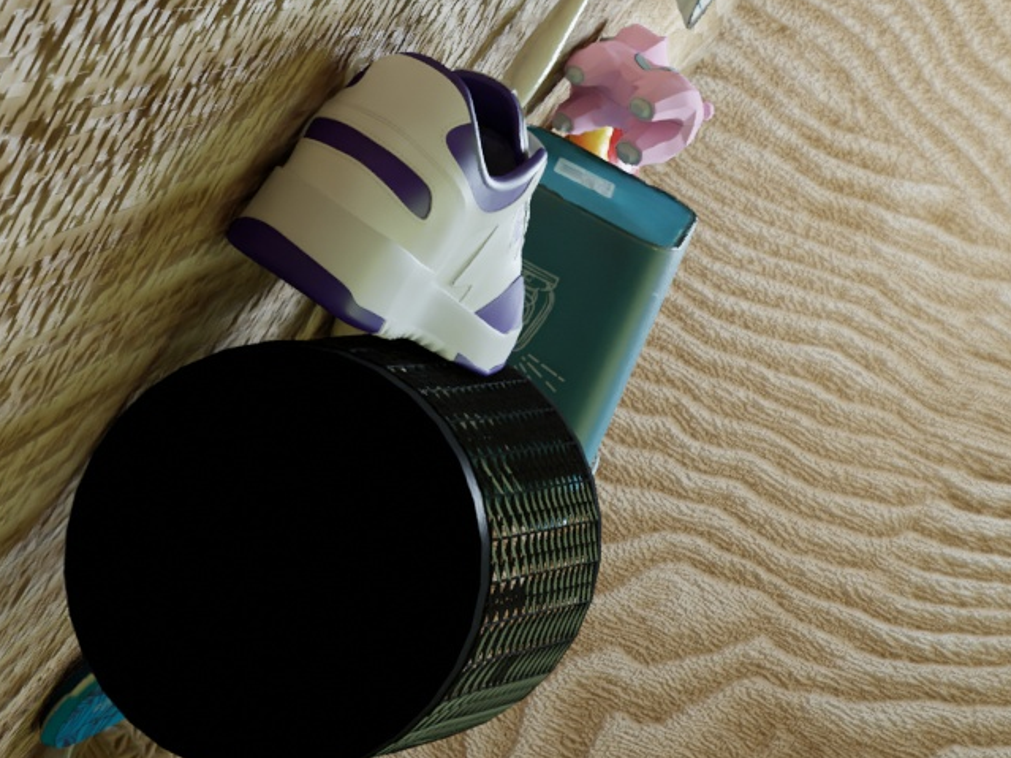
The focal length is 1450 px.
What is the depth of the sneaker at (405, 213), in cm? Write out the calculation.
Opposite edges: (228, 227), (520, 333)
Actual size across the view ≈ 13.3 cm
Apparent size = √((520 - 228)² + (333 - 227)²) = 311 px
Distance from the camera = focal length × actual size / apparent size = 1450 × 13.3 / 311 = 62.0 cm
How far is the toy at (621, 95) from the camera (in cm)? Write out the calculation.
Opposite edges: (549, 124), (667, 42)
Actual size across the view ≈ 11.1 cm
Apparent size = √((667 - 549)² + (124 - 42)²) = 144 px
Distance from the camera = focal length × actual size / apparent size = 1450 × 11.1 / 144 = 111.8 cm
